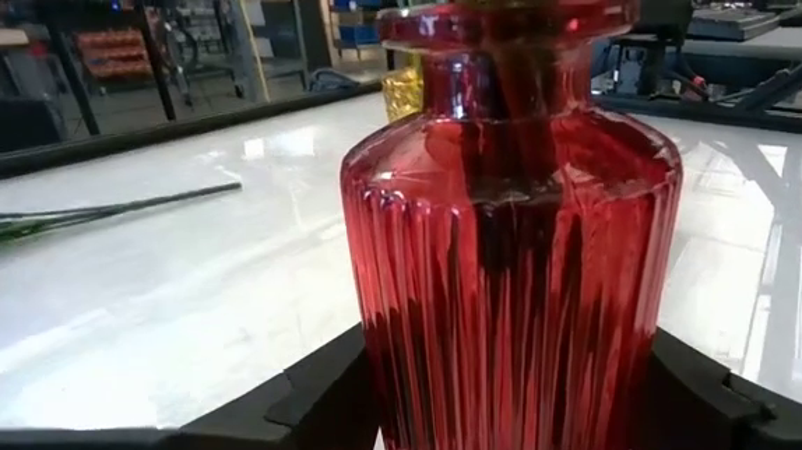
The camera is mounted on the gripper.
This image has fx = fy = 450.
Please find the distance between the red vase and the gripper's fingertips. [metres]
=> About 0.051 meters straight-line.
